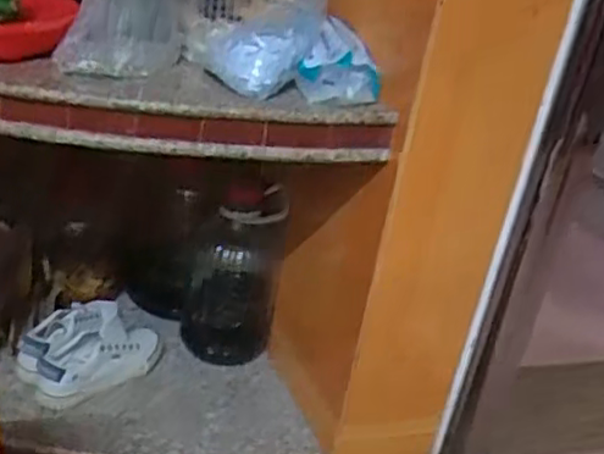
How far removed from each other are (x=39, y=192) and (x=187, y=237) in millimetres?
283

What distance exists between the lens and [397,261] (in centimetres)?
105.3

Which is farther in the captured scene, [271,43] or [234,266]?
[234,266]

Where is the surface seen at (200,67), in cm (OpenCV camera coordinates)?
(-13.9, -21.4, 104.2)

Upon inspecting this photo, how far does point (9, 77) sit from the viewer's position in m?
0.887

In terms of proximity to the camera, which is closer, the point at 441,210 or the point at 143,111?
the point at 143,111

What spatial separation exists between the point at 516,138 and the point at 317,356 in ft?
1.884

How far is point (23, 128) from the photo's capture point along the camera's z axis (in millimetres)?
900

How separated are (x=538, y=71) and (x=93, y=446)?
795 mm

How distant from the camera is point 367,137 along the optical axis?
3.140 feet

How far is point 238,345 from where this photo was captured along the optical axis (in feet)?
4.517

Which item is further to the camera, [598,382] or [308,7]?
[598,382]

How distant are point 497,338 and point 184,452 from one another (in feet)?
1.636

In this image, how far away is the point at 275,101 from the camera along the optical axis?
934 mm

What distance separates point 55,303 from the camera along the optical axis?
139.2cm

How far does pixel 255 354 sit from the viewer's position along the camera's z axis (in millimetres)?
1387

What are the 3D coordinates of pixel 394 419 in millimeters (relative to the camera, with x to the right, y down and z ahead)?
(133, 282, 1131)

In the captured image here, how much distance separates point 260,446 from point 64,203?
1.826 ft

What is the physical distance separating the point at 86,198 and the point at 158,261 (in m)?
0.193

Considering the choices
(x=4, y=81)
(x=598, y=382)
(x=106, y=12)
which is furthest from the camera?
(x=598, y=382)

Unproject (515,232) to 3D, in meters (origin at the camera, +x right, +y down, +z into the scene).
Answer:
(0.280, 0.009, 1.063)

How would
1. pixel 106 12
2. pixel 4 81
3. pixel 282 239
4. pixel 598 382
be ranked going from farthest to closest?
pixel 598 382 > pixel 282 239 > pixel 106 12 > pixel 4 81

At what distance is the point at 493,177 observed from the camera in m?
1.058
